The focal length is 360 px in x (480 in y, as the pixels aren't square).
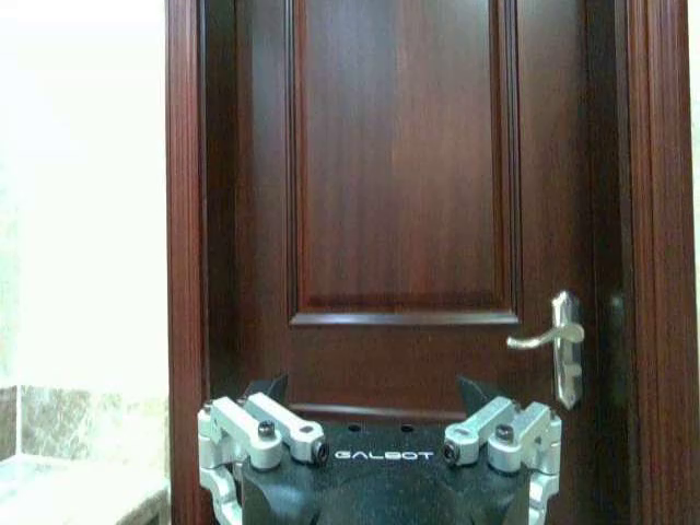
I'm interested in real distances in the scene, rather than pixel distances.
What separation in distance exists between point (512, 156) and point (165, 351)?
71.4 cm

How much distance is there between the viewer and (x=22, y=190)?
77.6 centimetres

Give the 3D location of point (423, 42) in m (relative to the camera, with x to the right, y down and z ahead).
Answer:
(0.131, -0.323, 0.688)

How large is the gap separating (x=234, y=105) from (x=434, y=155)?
1.425 feet

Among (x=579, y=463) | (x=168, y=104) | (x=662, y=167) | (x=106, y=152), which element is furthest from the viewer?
(x=106, y=152)

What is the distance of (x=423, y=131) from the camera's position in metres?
0.685

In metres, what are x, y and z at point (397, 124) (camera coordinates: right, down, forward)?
(0.081, -0.207, 0.697)

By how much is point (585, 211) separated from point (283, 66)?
2.041ft

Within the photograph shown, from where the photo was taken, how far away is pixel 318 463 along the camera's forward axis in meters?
0.121

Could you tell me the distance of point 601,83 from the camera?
0.581 meters

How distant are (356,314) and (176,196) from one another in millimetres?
383

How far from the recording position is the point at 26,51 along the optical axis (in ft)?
2.583

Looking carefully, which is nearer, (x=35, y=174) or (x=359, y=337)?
(x=359, y=337)

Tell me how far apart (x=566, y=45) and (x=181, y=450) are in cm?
88.8

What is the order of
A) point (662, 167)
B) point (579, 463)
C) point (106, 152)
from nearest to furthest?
point (662, 167)
point (579, 463)
point (106, 152)

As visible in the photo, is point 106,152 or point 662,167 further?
point 106,152

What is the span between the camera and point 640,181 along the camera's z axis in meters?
0.505

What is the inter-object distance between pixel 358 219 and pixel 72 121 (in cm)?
63.4

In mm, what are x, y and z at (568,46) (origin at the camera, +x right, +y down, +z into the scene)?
(375, -288, 626)

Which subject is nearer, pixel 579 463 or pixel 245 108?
pixel 579 463

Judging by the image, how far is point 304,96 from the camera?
74.3 cm

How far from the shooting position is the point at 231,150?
2.462 ft

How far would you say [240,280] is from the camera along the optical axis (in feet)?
2.494
